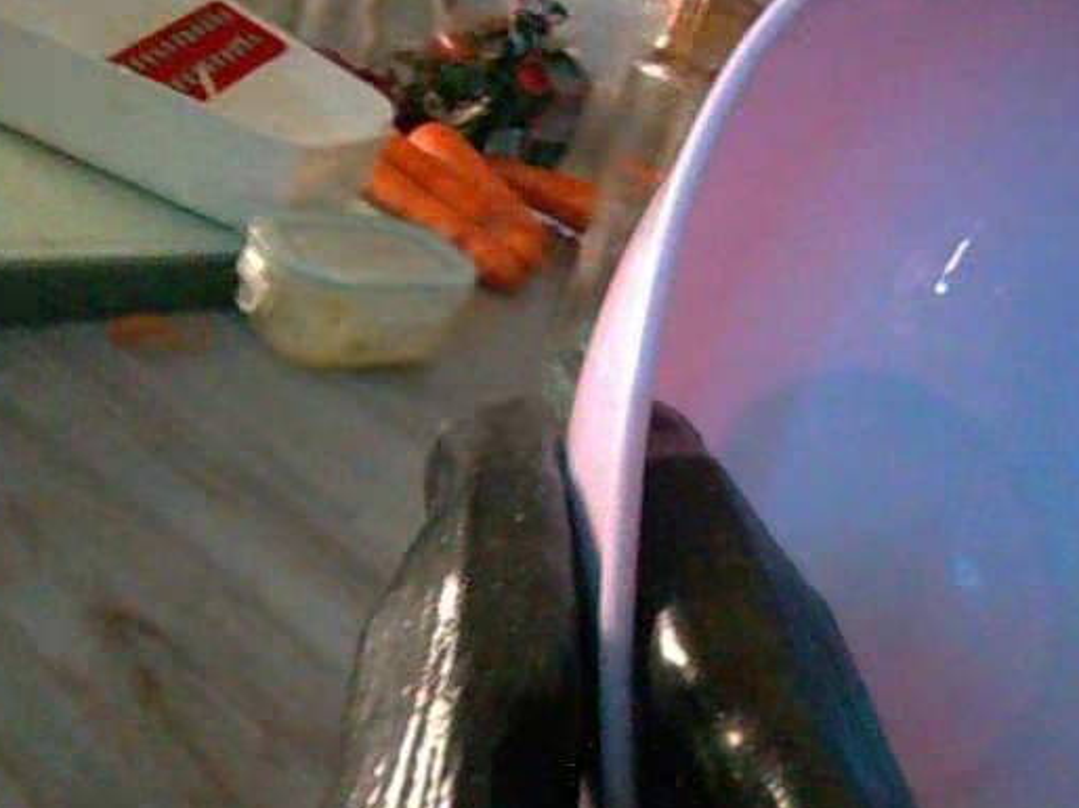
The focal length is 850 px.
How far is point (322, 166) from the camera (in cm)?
34.4
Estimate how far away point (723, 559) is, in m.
0.062
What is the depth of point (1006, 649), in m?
0.143
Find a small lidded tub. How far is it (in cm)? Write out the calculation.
Position in the image: (353, 288)
Edges: (238, 290), (473, 290)
Span in the image = 473 - 238 = 235 px
True span ~ 9.0 cm
Depth = focal length * true span / span in the image = 850 * 9.0 / 235 = 32.6 cm
